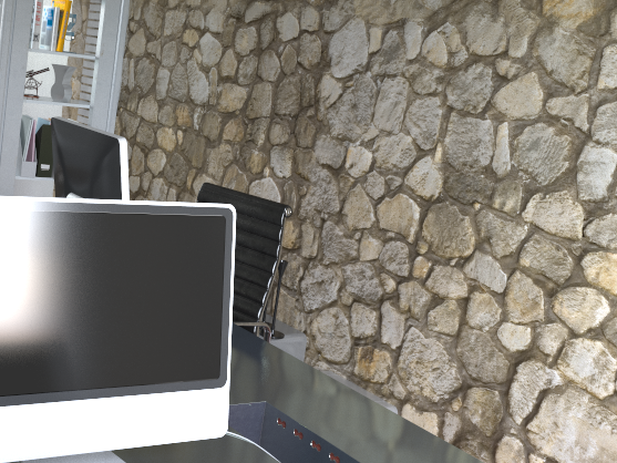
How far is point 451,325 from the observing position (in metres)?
3.23

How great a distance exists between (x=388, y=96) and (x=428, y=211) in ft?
1.45

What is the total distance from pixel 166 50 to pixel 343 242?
5.30 feet

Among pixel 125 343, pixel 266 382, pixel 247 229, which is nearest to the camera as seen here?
pixel 125 343

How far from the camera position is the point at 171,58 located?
184 inches

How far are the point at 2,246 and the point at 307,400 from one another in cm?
96

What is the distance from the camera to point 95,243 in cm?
159

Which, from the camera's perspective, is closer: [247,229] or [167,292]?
[167,292]

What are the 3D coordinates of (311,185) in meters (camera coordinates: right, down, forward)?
(0.01, -0.18, 3.80)

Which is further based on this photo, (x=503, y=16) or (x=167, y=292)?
(x=503, y=16)

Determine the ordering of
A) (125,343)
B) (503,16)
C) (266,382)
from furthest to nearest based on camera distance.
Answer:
(503,16), (266,382), (125,343)

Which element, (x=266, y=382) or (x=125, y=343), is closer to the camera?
(x=125, y=343)

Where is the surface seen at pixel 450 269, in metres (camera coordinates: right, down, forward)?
(0.45, 0.12, 3.22)

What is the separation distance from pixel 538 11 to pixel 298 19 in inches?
46.8

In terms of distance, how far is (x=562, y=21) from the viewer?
2896 millimetres

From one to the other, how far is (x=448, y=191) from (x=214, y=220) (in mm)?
1646

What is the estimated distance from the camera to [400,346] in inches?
134

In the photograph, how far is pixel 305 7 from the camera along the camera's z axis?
3843 mm

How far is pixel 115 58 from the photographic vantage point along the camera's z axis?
5.04 metres

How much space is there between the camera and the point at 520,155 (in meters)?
3.02

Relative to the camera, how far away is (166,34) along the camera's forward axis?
471 centimetres

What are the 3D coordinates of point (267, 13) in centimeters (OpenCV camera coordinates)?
(-17, -90, 405)

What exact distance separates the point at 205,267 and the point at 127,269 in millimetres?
154
